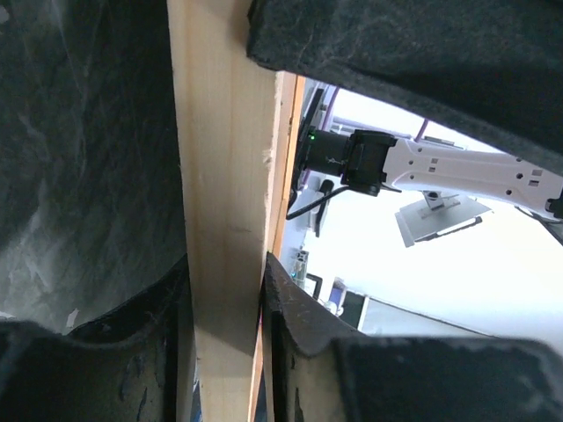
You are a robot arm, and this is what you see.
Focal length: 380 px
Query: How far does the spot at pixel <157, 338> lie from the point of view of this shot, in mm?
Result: 66 millimetres
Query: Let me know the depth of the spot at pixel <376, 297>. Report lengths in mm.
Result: 2983 millimetres
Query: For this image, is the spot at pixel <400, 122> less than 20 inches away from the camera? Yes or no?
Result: no
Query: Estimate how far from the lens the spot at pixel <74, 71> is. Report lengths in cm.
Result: 12.7 centimetres
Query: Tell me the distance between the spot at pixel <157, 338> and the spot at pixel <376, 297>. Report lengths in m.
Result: 3.077 metres
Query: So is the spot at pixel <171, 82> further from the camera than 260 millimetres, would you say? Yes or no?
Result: no
